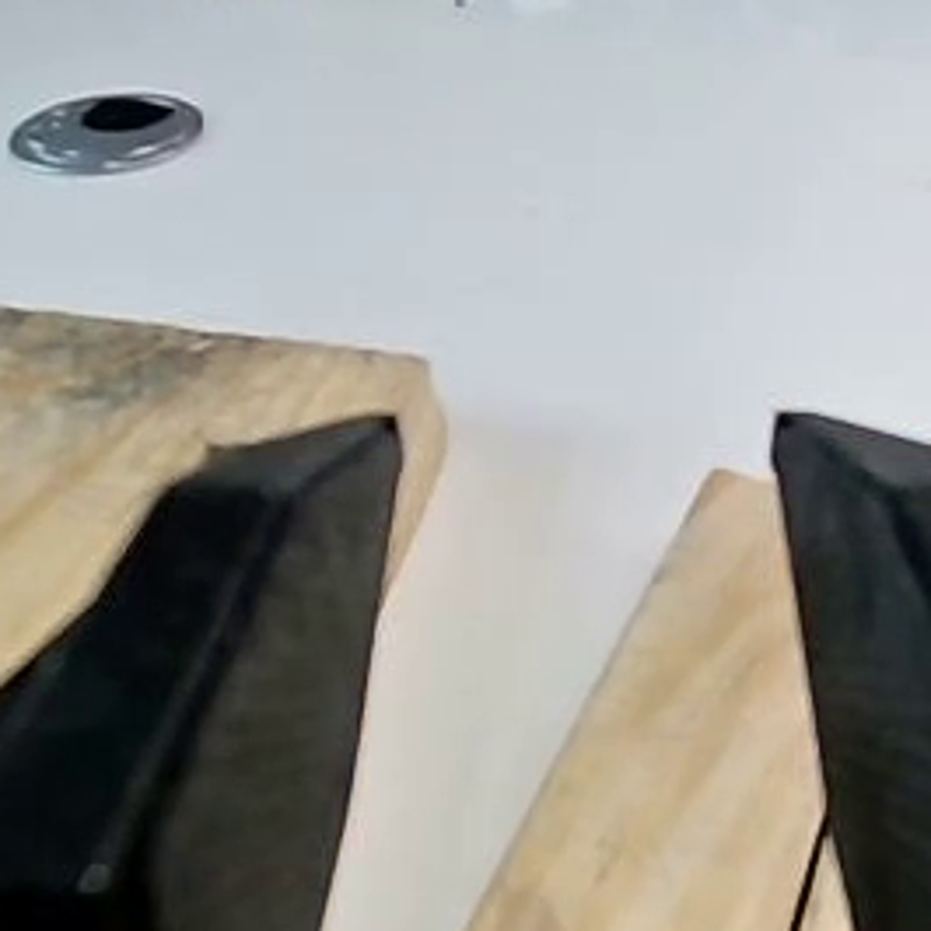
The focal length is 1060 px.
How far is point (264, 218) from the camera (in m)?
0.302
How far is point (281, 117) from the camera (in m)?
0.358
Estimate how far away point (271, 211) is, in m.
0.304
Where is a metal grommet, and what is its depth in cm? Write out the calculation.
Pixel: (113, 131)
Opposite edges: (12, 134), (197, 134)
Apparent span = 197 - 12 = 185 px
Actual span ≈ 5.9 cm
Distance = focal length * actual span / apparent span = 1060 * 5.9 / 185 = 33.8 cm
